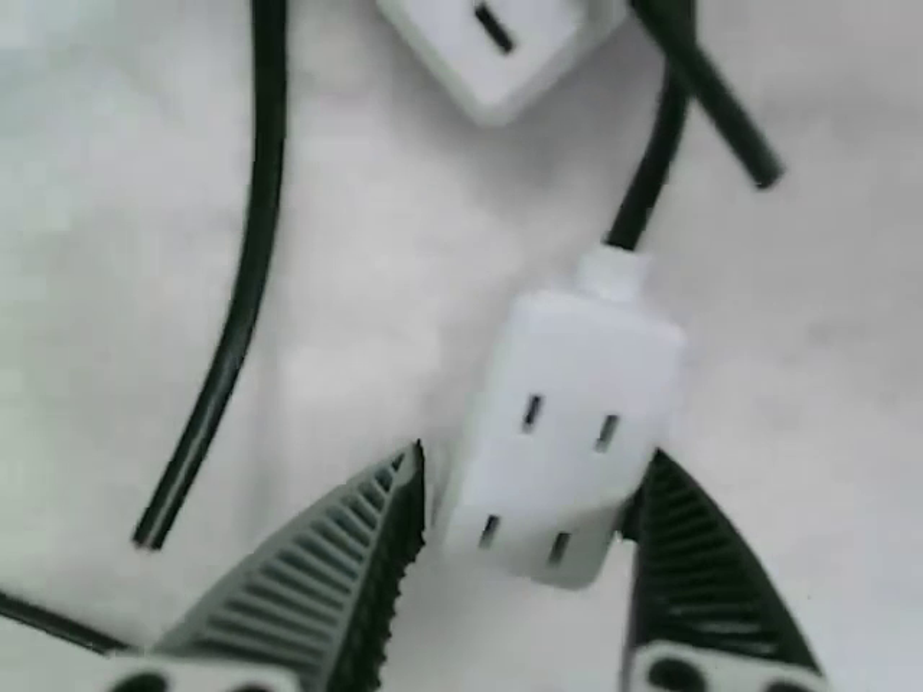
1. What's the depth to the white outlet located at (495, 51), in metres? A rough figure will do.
0.08
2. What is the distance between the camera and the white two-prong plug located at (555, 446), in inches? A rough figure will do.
4
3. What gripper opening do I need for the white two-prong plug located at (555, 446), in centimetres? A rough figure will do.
3
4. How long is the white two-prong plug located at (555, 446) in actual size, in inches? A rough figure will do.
2
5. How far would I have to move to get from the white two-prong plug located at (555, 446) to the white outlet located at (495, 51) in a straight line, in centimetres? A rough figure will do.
6
